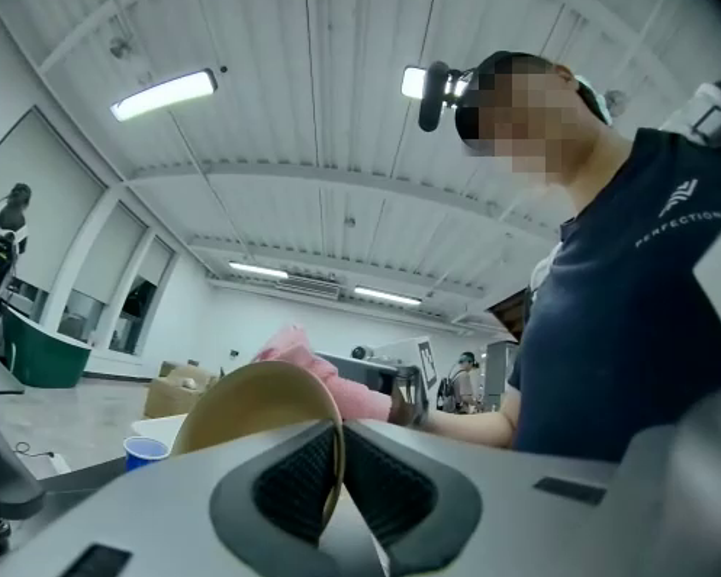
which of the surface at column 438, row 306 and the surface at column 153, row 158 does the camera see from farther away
The surface at column 438, row 306
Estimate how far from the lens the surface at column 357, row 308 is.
4.77m
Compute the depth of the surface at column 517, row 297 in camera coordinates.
3.45m
